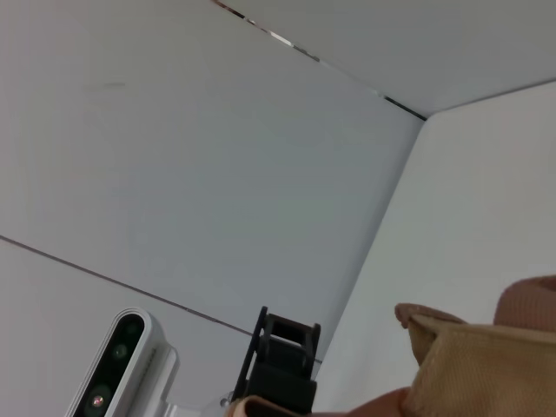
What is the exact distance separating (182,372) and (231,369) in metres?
0.069

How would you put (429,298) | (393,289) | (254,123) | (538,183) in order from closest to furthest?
(538,183)
(429,298)
(393,289)
(254,123)

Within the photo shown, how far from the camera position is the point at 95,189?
0.695 meters

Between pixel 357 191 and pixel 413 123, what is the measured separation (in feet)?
0.458

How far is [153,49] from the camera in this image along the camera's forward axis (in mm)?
710

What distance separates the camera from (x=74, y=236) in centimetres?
68.9

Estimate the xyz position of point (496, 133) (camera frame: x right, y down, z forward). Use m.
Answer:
(0.246, -0.088, 0.614)

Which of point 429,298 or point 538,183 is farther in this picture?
point 429,298

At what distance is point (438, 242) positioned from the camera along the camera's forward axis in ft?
2.046

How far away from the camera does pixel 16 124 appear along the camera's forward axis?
666 millimetres

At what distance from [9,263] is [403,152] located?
1.880 feet

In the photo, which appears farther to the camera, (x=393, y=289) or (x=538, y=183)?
(x=393, y=289)

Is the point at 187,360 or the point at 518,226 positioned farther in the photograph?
the point at 187,360

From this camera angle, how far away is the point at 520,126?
577 mm

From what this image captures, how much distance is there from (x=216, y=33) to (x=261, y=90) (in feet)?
0.323

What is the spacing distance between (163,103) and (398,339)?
0.430m

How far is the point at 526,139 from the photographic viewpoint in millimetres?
558

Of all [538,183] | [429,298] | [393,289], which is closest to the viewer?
[538,183]

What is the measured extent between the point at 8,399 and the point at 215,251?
0.318m

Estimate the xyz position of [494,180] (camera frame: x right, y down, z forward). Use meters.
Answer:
(0.230, -0.032, 0.578)

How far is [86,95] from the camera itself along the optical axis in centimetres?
68.9

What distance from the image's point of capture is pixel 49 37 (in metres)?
0.674

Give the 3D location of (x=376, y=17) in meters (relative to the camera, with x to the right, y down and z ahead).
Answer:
(0.108, -0.223, 0.615)
